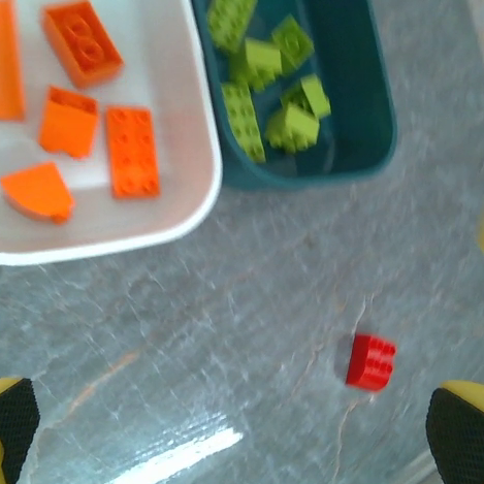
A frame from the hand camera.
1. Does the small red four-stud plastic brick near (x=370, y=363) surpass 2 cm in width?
yes
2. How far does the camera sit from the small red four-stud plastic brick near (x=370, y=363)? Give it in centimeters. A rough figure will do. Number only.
35
